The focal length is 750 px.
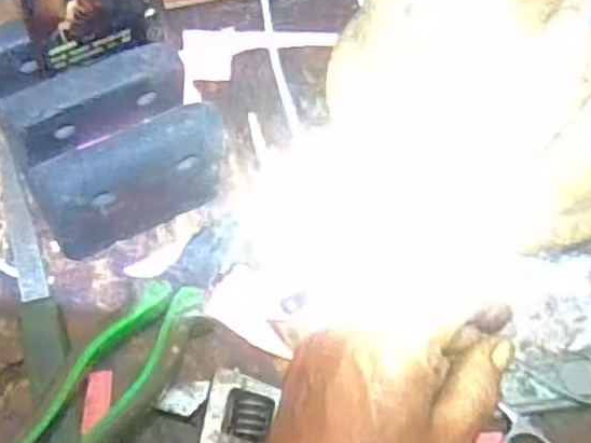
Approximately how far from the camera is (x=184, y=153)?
399 mm

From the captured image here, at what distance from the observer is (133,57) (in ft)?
1.326

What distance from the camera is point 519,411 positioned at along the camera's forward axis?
1.379ft

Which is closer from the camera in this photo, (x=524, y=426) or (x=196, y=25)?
(x=524, y=426)

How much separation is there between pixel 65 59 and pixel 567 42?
250 millimetres

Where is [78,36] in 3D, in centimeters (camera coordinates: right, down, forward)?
(-12.0, -10.2, 40.0)

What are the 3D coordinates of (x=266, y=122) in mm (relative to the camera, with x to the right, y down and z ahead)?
(-20, -65, 490)

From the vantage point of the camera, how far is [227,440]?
0.383m

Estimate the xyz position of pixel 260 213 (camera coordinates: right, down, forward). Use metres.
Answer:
(-0.023, -0.005, 0.465)

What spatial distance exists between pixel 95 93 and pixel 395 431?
0.224 meters

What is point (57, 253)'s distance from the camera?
0.425 meters

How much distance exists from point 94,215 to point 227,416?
12.7 cm

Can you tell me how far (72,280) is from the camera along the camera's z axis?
420 mm

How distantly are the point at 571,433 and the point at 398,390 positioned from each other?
0.518 feet

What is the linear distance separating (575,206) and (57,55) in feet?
0.989

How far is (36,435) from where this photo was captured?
35.4cm

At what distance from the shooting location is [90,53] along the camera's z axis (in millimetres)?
411

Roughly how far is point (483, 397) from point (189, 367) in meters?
0.153

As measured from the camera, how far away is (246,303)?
1.422ft
